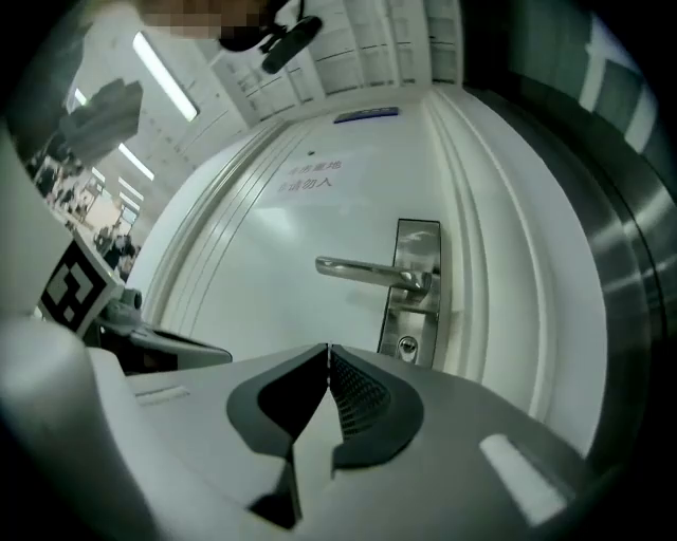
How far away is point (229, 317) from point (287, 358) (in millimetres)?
296

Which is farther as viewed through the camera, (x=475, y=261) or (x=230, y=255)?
(x=230, y=255)

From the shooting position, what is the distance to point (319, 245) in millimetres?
293

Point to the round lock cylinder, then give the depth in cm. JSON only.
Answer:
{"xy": [407, 347], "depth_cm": 17.3}

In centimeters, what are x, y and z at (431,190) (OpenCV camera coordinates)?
(18.8, -14.9, 27.2)

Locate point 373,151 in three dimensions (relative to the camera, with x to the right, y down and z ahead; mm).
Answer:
(105, -320, 385)

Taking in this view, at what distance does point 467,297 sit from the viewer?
156 millimetres

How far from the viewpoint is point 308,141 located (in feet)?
1.837

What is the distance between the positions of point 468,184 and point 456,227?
0.313ft

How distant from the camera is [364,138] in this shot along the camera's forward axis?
0.436 metres

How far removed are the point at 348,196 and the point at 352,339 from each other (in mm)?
281

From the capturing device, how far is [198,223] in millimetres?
513

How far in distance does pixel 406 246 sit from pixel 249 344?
31.6 cm

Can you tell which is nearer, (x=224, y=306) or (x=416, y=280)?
(x=416, y=280)

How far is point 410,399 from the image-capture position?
4.3cm

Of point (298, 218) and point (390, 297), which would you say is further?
point (298, 218)

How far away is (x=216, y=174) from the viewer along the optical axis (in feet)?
2.059

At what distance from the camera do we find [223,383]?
47 mm
